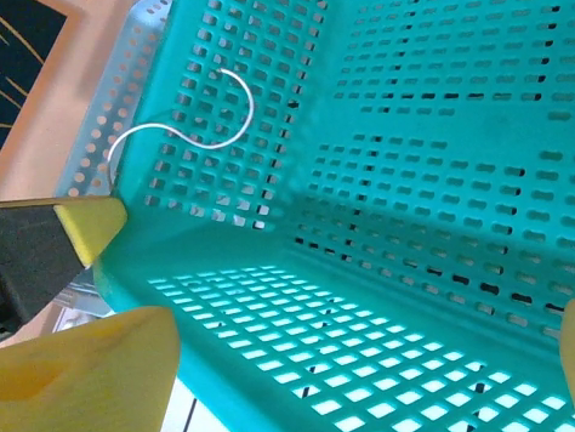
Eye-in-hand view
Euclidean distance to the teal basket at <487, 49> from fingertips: 20.1 centimetres
